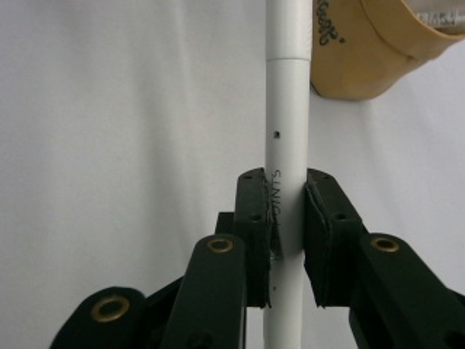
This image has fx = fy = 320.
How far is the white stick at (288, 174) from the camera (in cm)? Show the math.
Actual span ≈ 1.1 cm
Edge pixels: (266, 174), (305, 174)
Span in pixels = 305 - 266 = 39 px
Distance = focal length × actual span / span in pixels = 320 × 1.1 / 39 = 9.0 cm
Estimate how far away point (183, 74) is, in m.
0.173
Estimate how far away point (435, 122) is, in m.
0.279
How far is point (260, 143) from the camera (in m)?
0.183
